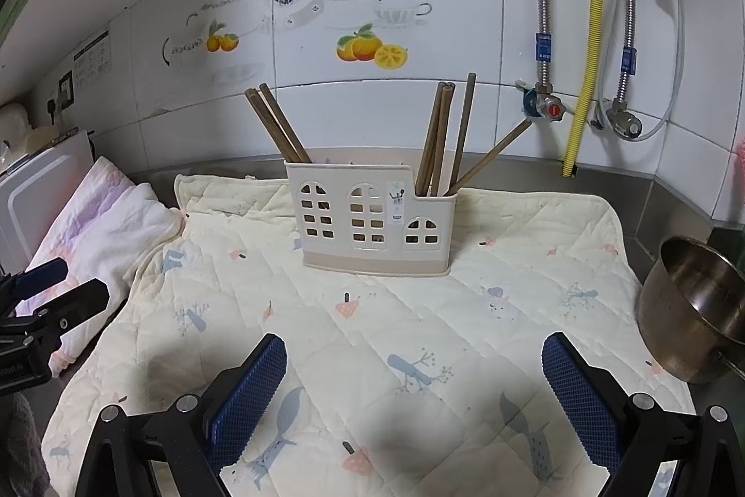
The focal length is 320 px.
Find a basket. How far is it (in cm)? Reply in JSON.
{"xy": [362, 221], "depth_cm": 35.7}
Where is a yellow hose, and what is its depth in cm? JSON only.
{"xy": [571, 156], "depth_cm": 43.6}
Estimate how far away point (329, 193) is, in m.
0.343
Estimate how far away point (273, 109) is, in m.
0.288
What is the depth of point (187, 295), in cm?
34.2
